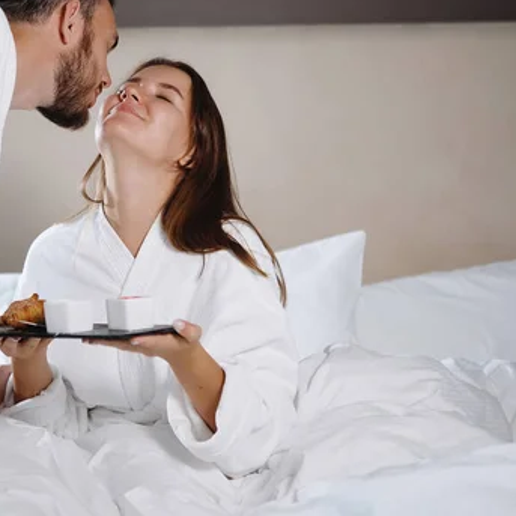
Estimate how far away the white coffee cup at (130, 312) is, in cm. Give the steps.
Edges: (106, 314), (154, 314)
Actual size ≈ 6.9 cm
Size in the image = 154 - 106 = 48 px
Focal length ≈ 930 px
Distance = focal length * actual size / size in the image = 930 * 6.9 / 48 = 133.7 cm
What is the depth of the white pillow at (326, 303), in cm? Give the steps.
Edges: (320, 239), (320, 352)
Actual size ≈ 28.9 cm
Size in the image = 352 - 239 = 113 px
Distance = focal length * actual size / size in the image = 930 * 28.9 / 113 = 237.8 cm
